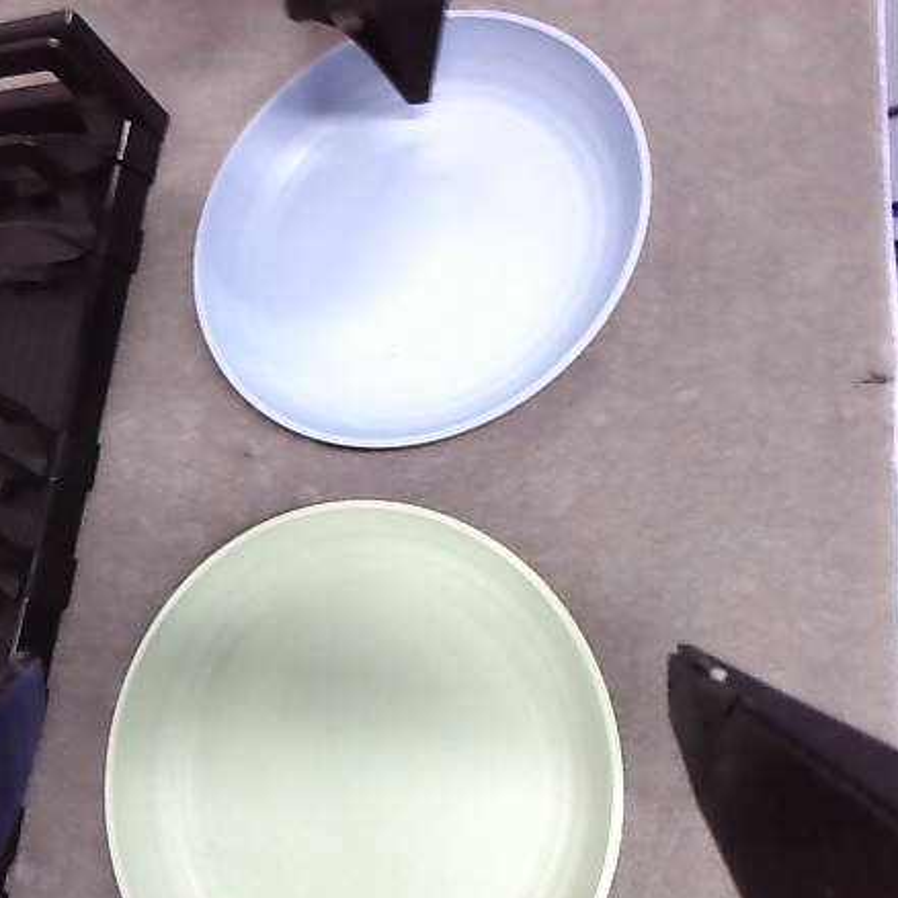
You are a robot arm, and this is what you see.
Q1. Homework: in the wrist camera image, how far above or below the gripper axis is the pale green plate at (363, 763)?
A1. 152 mm down

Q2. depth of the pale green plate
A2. 359 mm

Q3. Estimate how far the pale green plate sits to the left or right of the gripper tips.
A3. 2 mm to the right

